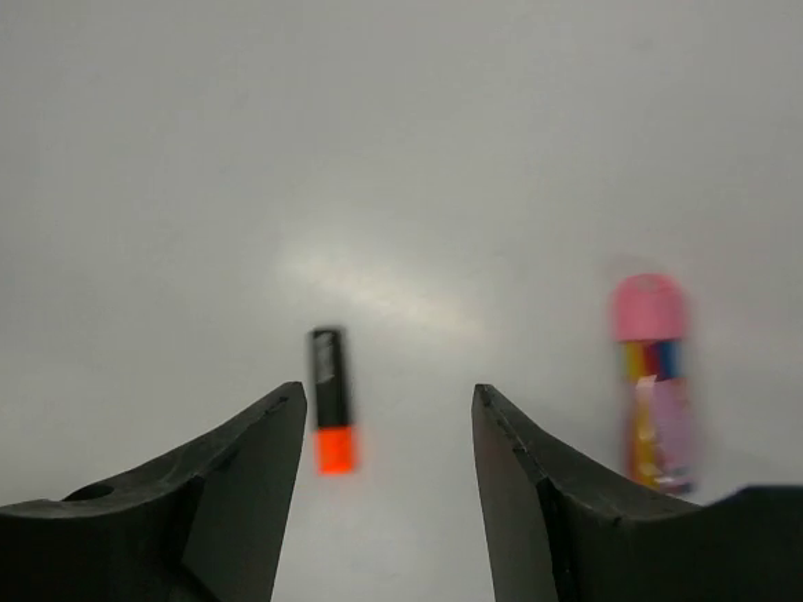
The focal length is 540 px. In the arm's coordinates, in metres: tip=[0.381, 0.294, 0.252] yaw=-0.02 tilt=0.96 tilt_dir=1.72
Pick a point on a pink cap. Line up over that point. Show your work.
Pink cap: at (648, 299)
Spot straight below the gripper: (480, 376)
Error right in the image ≈ 0.106 m
Error up in the image ≈ 0.048 m
Image right, in the arm's axes = (cos(yaw), sin(yaw)) = (cos(-0.02), sin(-0.02)) = (1.000, -0.020)
Image up, in the arm's axes = (-sin(yaw), cos(yaw)) = (0.020, 1.000)
Move = error right * image right + error up * image up = 0.106 * (1.000, -0.020) + 0.048 * (0.020, 1.000) = (0.107, 0.046) m
Goal = tip + move = (0.381, 0.294) + (0.107, 0.046) = (0.488, 0.340) m
Length of the move = sqrt(0.107^2 + 0.046^2) = 0.116 m
Lined up before moving (within 0.02 m)? 0.116 >= 0.02, so no
